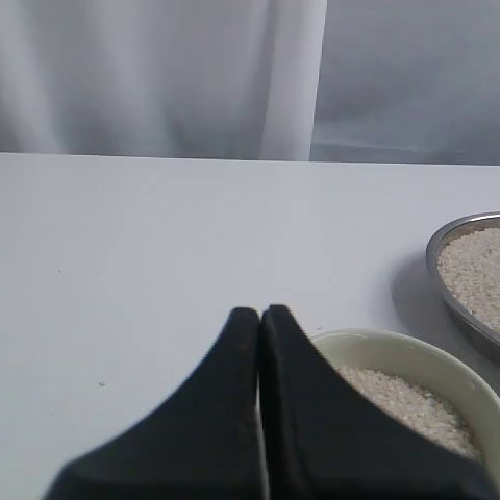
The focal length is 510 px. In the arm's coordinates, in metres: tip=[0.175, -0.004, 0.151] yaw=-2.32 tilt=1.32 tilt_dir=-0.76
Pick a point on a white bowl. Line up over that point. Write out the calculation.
White bowl: pixel (492, 400)
Going straight down, the gripper lands: below the picture
Gap right in the picture ≈ 0.132 m
Gap up in the picture ≈ 0.096 m
Picture right, in the arm's axes = (cos(yaw), sin(yaw)) = (cos(-2.32), sin(-2.32)) = (-0.681, -0.732)
Picture up, in the arm's axes = (-sin(yaw), cos(yaw)) = (0.732, -0.681)
Move = gap right × picture right + gap up × picture up = 0.132 × (-0.681, -0.732) + 0.096 × (0.732, -0.681) = (-0.020, -0.162) m
New position = tip + move = (0.175, -0.004) + (-0.020, -0.162) = (0.155, -0.166) m
Distance to move = √((-0.020)² + (-0.162)²) = 0.163 m
Already lined up (within 0.02 m)? 0.163 ≥ 0.02, so no
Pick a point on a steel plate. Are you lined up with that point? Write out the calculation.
Steel plate: pixel (445, 243)
Going straight down, the gripper lands: below the picture
Gap right in the picture ≈ 0.168 m
Gap up in the picture ≈ 0.276 m
Picture right, in the arm's axes = (cos(yaw), sin(yaw)) = (cos(-2.32), sin(-2.32)) = (-0.681, -0.732)
Picture up, in the arm's axes = (-sin(yaw), cos(yaw)) = (0.732, -0.681)
Move = gap right × picture right + gap up × picture up = 0.168 × (-0.681, -0.732) + 0.276 × (0.732, -0.681) = (0.088, -0.311) m
New position = tip + move = (0.175, -0.004) + (0.088, -0.311) = (0.263, -0.315) m
Distance to move = √(0.088² + (-0.311)²) = 0.323 m
Lined up (within 0.02 m)? 0.323 ≥ 0.02, so no
